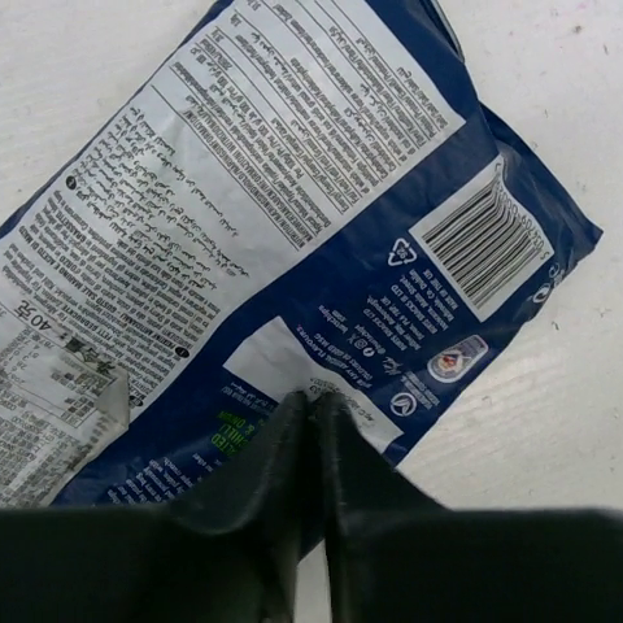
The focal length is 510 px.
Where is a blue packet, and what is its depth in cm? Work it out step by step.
Location: (305, 213)
Opposite edges: (77, 156), (395, 462)
Size in pixels = √((395 - 77)² + (462 - 156)²) = 441 px
Real size ≈ 11.1 cm
Depth = focal length · real size / size in pixels = 510 · 11.1 / 441 = 12.8 cm
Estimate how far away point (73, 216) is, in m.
0.114
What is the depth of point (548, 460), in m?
0.159
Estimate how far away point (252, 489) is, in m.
0.080
